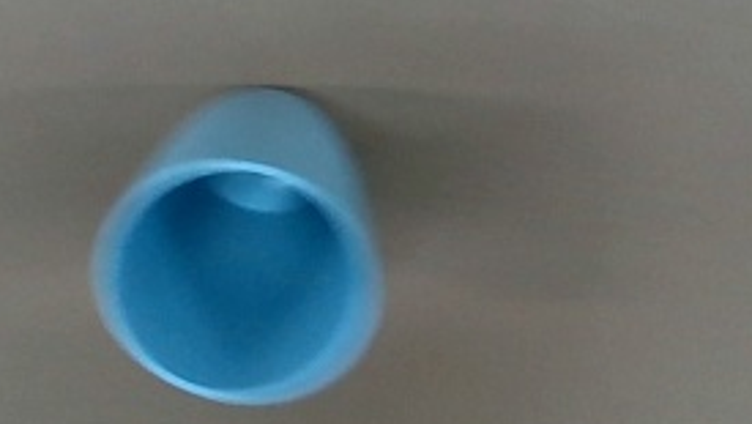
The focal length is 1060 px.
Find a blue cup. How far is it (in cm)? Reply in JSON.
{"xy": [236, 258], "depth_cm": 39.3}
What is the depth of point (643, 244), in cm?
41.2
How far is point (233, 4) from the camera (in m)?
0.387
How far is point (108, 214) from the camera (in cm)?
41.7
